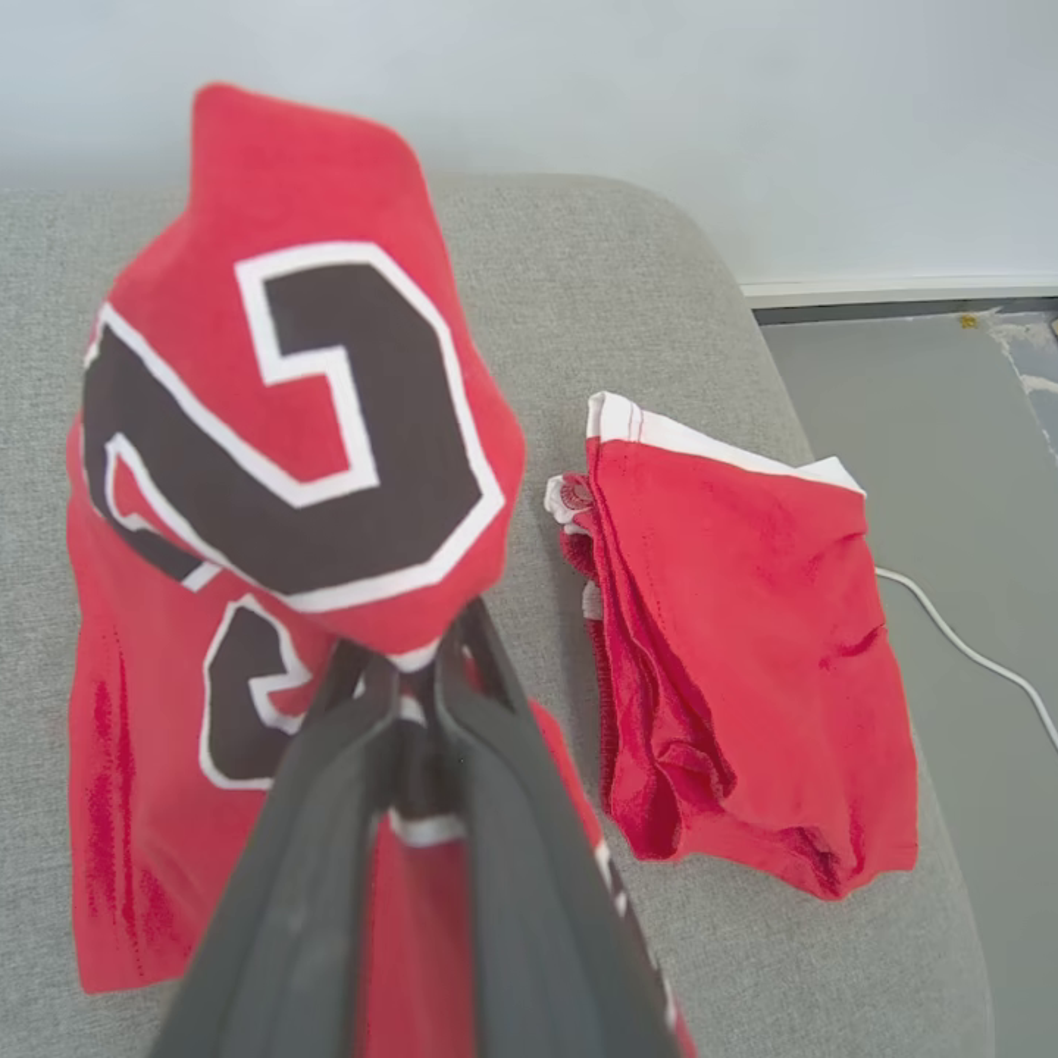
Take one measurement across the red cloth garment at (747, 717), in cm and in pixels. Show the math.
Real span ≈ 16.9 cm
Endpoints: (693, 431), (777, 876)
Span in the image = sqrt((777 - 693)^2 + (876 - 431)^2) = 453 px
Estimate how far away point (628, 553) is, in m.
0.244
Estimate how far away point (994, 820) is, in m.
0.718
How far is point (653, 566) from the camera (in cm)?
24.3
